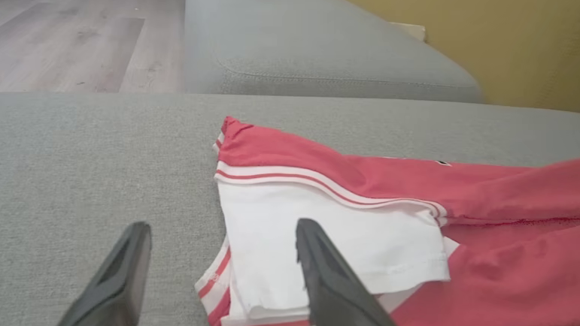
Measured from the camera, the garment at (529, 267) is 252 millimetres away.
Comparing the spot at (550, 248) with the spot at (156, 4), the object at greater depth is the spot at (156, 4).
The nearer to the camera, of the spot at (294, 37) and the spot at (177, 188), is the spot at (177, 188).
Weighing the spot at (108, 25) against the spot at (104, 289) for camera distance, the nearer is the spot at (104, 289).
The Euclidean distance from the garment at (529, 267) to the spot at (550, 248) measures 30 millimetres.
From the viewpoint of this photo, the spot at (345, 321) is 74 millimetres away.
